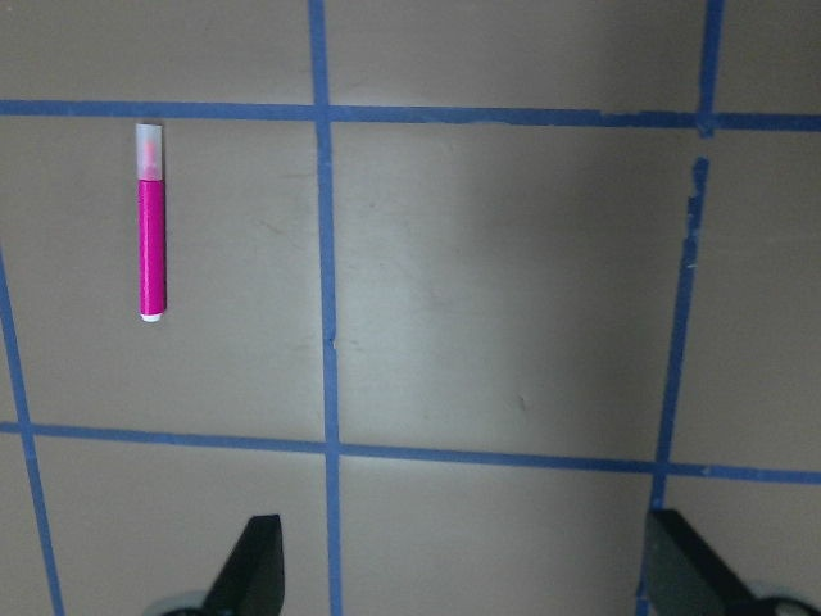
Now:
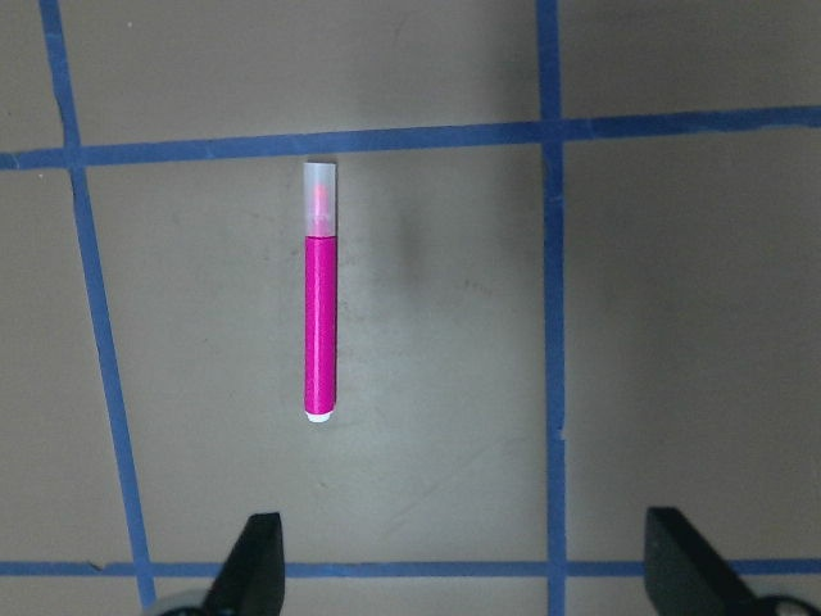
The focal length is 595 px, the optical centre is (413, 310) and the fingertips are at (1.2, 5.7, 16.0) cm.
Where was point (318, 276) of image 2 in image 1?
[147, 210]
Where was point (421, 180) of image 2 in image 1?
[227, 142]
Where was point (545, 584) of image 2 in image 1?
[323, 460]
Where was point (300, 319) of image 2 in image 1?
[136, 242]
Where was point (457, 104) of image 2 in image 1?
[251, 88]
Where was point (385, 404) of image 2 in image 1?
[204, 311]
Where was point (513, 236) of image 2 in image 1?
[296, 190]
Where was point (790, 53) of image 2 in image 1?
[496, 67]
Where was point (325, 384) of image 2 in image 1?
[155, 293]
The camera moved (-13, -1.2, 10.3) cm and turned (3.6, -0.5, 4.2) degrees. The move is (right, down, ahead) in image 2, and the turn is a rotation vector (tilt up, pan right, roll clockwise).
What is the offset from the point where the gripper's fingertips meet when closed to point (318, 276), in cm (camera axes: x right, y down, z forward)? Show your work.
Same point in image 1: (147, 210)
Lens distortion: small
With the camera's turn undone = (147, 210) rotated by (-3.6, 0.5, -4.2) degrees = (150, 268)
Shift in x = 150 - 318 = -168 px
Pixels from centre = 150 - 413 = -263 px
Depth = (focal length * move right - pixels from centre * move ahead) / shift = (595 * (-13) - (-263) * 10.3) / (-168) = (-7735 - (-2708.9)) / (-168) = -5026.1 / (-168) = 29.9 cm
Right of the camera = (x - centre x) * depth / focal length = (318 - 413) * 29.9 / 595 = -4.8 cm
Down from the camera = (y - centre y) * depth / focal length = (276 - 310) * 29.9 / 595 = -1.7 cm
From the fingertips = (right, down, depth) - fingertips = (-4.8, -1.7, 29.9) - (1.2, 5.7, 16.0) = (-6.0, -7.4, 13.9) cm
Between the fingers? no
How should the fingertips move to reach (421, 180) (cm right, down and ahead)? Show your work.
Same point in image 1: (227, 142)
Lens distortion: small
With the camera's turn undone = (227, 142) rotated by (-3.6, 0.5, -4.2) degrees = (225, 196)
Shift in x = 225 - 421 = -196 px
Pixels from centre = 225 - 413 = -188 px
Depth = (focal length * move right - pixels from centre * move ahead) / shift = (595 * (-13) - (-188) * 10.3) / (-196) = (-7735 - (-1936.4)) / (-196) = -5798.6 / (-196) = 29.6 cm
Right of the camera = (x - centre x) * depth / focal length = (421 - 413) * 29.6 / 595 = 0.4 cm
Down from the camera = (y - centre y) * depth / focal length = (180 - 310) * 29.6 / 595 = -6.5 cm
From the fingertips = (right, down, depth) - fingertips = (0.4, -6.5, 29.6) - (1.2, 5.7, 16.0) = (-0.8, -12.2, 13.6) cm
Between the fingers? no
